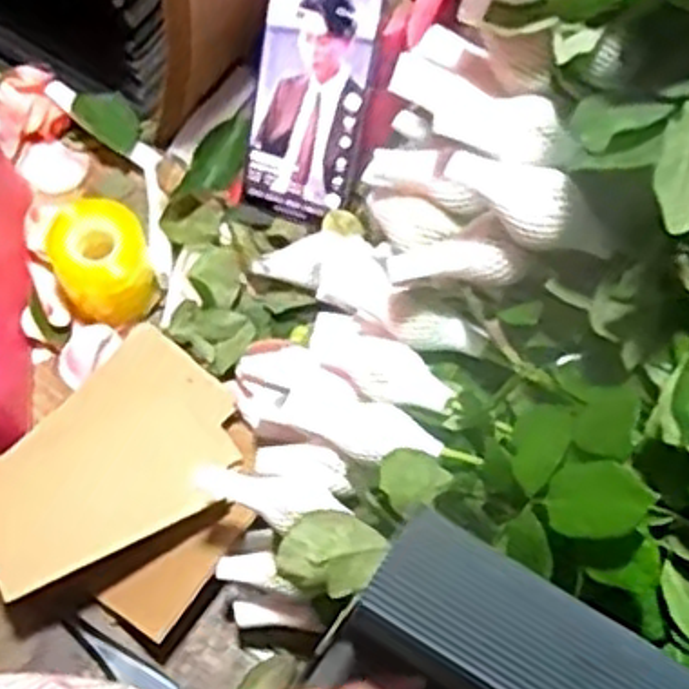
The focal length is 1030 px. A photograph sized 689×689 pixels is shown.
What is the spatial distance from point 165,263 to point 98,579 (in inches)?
8.38

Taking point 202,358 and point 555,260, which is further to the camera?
point 202,358

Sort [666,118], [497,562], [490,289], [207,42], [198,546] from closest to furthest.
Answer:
[666,118] → [497,562] → [490,289] → [198,546] → [207,42]

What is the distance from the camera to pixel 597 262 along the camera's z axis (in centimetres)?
48.4

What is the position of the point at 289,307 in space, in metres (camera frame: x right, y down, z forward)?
(-0.036, -0.022, 0.686)

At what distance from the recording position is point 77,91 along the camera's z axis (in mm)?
731

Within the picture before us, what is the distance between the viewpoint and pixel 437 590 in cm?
45.0

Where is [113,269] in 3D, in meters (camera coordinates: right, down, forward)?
(-0.144, -0.045, 0.656)

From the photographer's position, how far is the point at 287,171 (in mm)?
710

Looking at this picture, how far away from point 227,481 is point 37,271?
0.787ft

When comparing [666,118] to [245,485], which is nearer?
[666,118]

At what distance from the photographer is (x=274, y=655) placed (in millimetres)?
602

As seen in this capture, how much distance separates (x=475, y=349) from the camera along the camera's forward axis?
530 millimetres

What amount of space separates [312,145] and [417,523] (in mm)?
323

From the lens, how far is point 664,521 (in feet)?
1.540

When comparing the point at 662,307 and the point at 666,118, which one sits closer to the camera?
the point at 666,118

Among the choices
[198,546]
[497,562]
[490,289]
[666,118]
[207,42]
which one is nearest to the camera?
[666,118]

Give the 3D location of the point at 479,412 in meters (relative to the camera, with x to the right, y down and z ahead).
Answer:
(0.067, 0.034, 0.509)

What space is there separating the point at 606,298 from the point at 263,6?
32.5 centimetres

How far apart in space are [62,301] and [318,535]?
289 mm

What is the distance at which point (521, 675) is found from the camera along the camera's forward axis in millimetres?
445

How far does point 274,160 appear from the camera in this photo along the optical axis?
27.94 inches

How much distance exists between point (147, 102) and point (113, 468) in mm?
267
